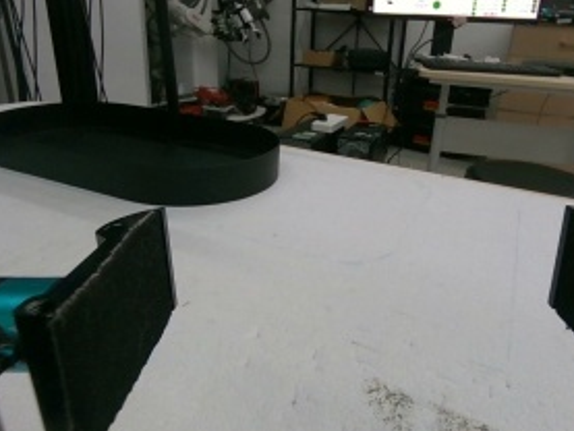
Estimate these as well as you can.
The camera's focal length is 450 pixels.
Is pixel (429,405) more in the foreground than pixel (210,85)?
yes
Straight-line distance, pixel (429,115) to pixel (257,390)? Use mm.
2778
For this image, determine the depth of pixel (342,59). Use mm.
2894
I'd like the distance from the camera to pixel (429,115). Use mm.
2713
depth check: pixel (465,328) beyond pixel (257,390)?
yes
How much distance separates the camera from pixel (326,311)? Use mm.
220
